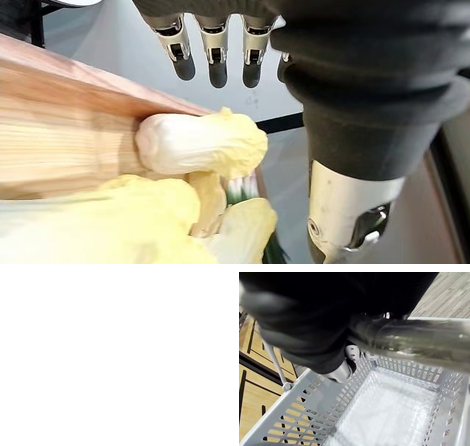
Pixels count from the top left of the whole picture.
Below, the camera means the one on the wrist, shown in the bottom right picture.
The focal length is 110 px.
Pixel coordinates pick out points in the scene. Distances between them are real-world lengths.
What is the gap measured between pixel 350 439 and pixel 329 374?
0.874 feet

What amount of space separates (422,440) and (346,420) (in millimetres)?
183

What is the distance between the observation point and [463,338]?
0.042 metres

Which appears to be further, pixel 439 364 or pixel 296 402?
pixel 296 402

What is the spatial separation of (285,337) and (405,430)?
0.305 meters

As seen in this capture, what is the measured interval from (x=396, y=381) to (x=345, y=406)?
167 millimetres

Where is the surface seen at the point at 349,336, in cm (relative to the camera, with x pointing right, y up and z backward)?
(-0.2, 1.8, -7.4)

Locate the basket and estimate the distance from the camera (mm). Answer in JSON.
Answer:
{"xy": [390, 406], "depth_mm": 292}

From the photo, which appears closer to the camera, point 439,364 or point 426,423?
point 439,364

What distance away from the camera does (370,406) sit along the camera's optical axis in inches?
12.19

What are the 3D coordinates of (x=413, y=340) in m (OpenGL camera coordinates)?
(0.029, 0.011, -0.051)

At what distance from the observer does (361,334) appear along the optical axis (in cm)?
6.7

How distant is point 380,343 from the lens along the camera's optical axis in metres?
0.060

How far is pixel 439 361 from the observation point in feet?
0.160

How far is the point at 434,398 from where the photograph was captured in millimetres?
266

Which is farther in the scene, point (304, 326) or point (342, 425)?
point (342, 425)

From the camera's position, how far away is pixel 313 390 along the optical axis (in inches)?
8.47

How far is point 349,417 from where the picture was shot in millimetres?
310
